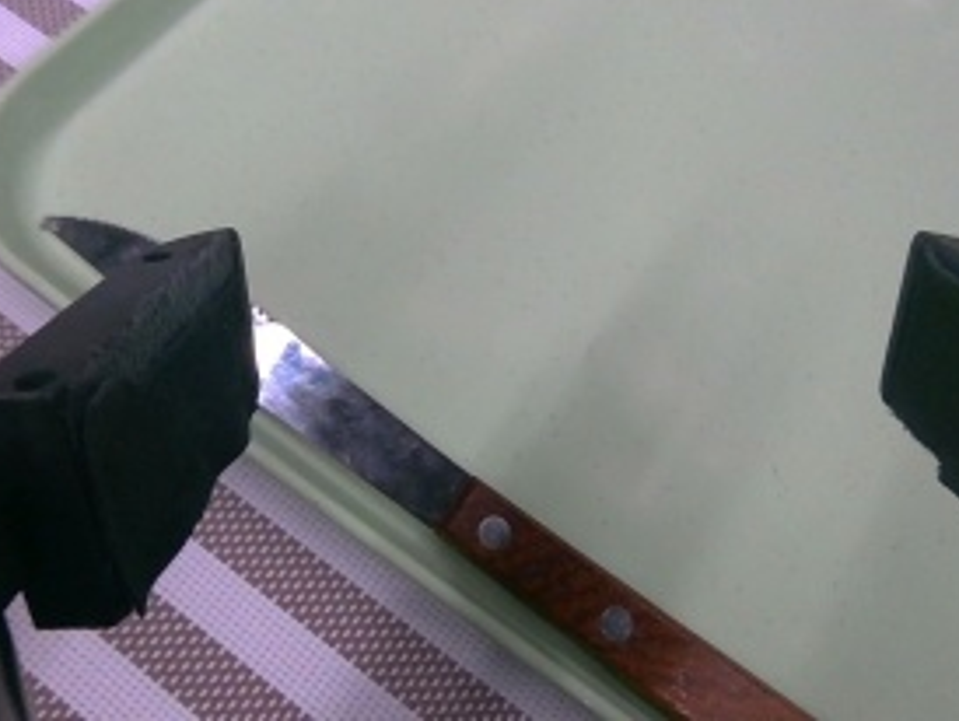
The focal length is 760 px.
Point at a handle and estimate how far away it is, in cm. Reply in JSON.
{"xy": [694, 684], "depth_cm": 13.7}
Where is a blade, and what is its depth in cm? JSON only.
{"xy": [313, 397], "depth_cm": 15.7}
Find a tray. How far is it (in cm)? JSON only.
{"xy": [575, 124], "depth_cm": 18.8}
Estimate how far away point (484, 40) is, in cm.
19.4
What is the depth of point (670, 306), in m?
0.173
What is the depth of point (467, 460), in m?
0.155
